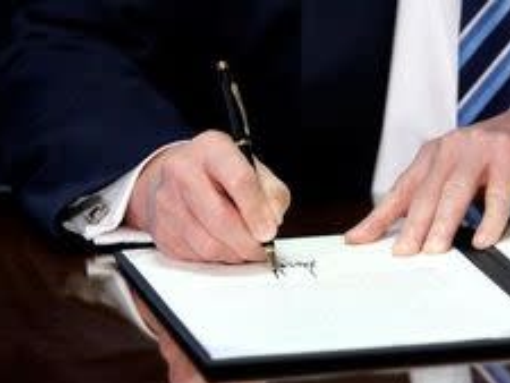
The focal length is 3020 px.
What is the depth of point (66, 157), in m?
2.02
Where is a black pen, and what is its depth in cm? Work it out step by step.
Position in the image: (241, 132)
Edge pixels: (223, 62), (277, 273)
Span in pixels = sqrt((277 - 223)^2 + (273 - 62)^2) = 218 px
True span ≈ 13.5 cm
Depth = focal length * true span / span in pixels = 3020 * 13.5 / 218 = 187.0 cm
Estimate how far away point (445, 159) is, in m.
1.89
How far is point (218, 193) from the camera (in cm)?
185.3
